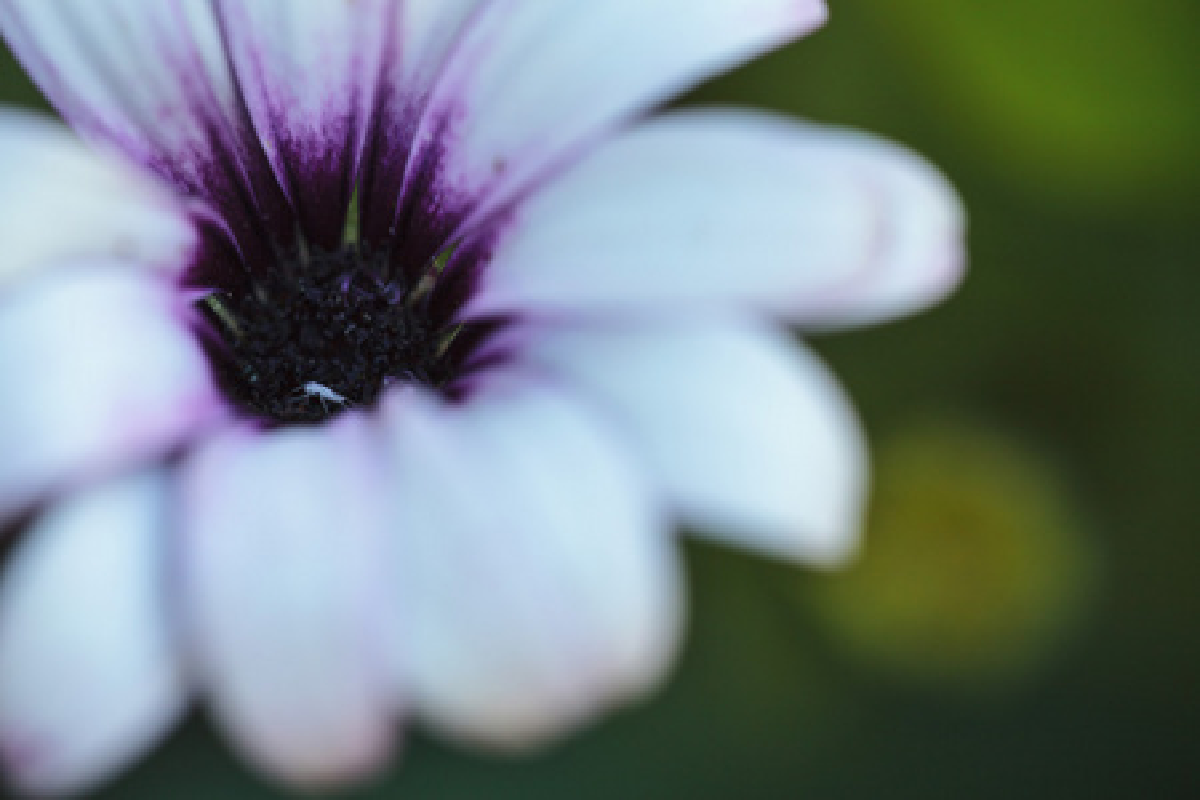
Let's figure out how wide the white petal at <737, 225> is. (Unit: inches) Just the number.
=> 0.3
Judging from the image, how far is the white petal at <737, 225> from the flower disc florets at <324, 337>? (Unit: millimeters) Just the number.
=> 26
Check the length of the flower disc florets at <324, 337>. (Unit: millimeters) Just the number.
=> 12
